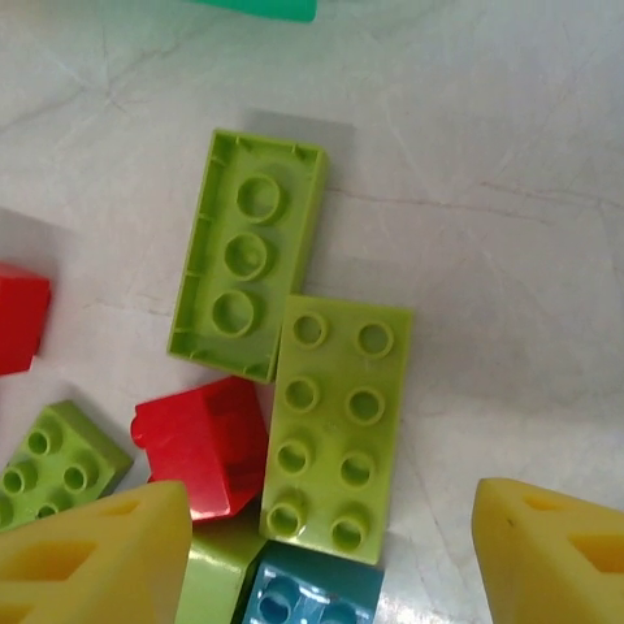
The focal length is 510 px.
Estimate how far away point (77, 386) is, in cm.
16.6
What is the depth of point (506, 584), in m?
0.078
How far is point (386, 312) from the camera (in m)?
0.123
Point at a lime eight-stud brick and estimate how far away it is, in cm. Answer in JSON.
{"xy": [338, 429], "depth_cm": 12.6}
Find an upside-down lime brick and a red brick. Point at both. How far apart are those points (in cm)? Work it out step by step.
Upside-down lime brick: at (247, 254), depth ≈ 14.1 cm
Red brick: at (204, 442), depth ≈ 12.1 cm
Difference across the image ≈ 4.8 cm
Depth difference = 14.1 - 12.1 = 2.0 cm
Straight-line distance = √(difference across the image² + depth difference²) = √(4.8² + 2.0²) = 5.2 cm
